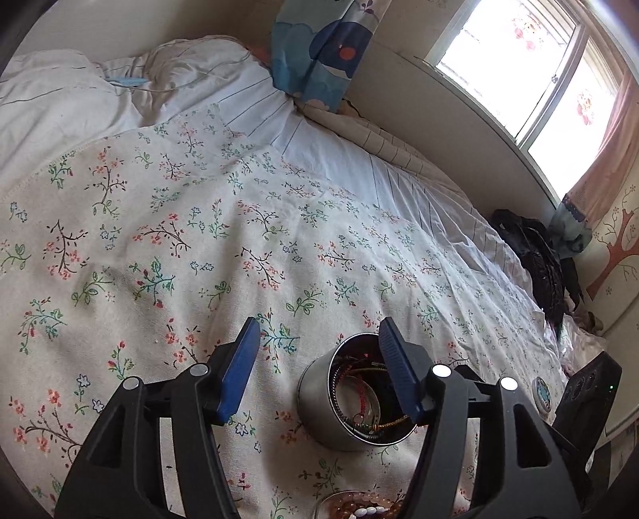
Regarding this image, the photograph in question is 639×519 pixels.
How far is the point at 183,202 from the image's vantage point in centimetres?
23.1

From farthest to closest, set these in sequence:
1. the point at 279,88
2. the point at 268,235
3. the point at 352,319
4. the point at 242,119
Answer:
the point at 279,88
the point at 242,119
the point at 268,235
the point at 352,319

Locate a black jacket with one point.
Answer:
[535,260]

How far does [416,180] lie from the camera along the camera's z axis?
2.377ft

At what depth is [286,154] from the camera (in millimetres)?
497

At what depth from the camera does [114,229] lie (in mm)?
178

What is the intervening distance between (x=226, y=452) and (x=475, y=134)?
1.222 meters

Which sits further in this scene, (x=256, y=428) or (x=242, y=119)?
(x=242, y=119)

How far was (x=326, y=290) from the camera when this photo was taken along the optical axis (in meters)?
0.268

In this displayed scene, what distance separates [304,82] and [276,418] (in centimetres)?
86.5

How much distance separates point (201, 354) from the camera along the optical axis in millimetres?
169

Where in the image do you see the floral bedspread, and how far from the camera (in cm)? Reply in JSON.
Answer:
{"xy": [200, 240], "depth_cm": 23.2}

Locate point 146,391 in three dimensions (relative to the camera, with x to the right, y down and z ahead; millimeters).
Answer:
(-61, 47, 63)

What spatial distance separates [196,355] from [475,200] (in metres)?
1.233

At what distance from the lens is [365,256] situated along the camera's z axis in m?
0.341

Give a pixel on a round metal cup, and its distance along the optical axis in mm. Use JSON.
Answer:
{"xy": [316, 403], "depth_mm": 156}

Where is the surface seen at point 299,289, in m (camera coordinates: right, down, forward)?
(-0.019, 0.030, 0.255)

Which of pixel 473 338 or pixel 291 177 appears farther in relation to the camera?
pixel 291 177

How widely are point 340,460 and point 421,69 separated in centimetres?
114.6

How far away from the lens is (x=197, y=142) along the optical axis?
35.5 cm
